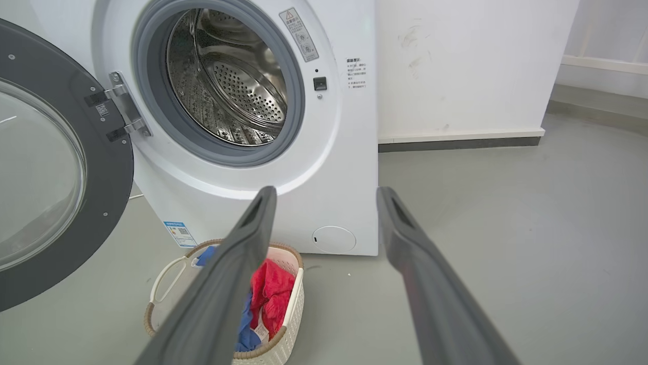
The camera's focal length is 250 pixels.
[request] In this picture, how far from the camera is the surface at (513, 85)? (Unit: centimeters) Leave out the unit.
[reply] 92.2
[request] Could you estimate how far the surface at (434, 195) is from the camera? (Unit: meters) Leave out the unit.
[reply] 0.885
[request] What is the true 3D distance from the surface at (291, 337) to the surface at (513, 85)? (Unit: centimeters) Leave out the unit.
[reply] 109.8
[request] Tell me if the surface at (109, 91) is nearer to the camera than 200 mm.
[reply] no
